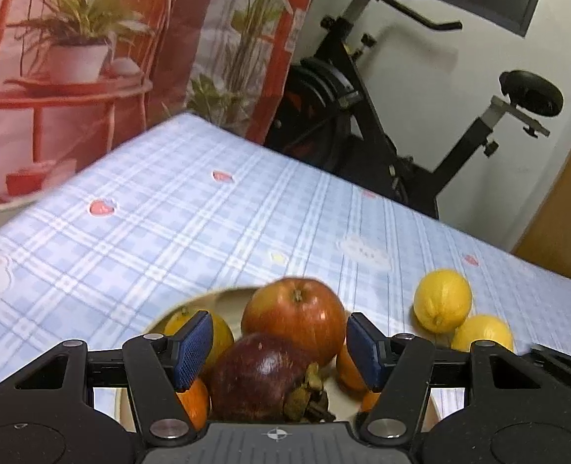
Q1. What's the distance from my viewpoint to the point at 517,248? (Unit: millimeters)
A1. It's roughly 712mm from the lens.

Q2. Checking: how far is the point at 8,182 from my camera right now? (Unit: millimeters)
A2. It's 690mm away.

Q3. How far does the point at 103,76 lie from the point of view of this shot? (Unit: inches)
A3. 29.9in, roughly.

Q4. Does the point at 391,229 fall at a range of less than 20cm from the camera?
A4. no

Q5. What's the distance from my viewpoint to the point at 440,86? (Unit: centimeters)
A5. 136.6cm, roughly.

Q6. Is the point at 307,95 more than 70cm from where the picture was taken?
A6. yes

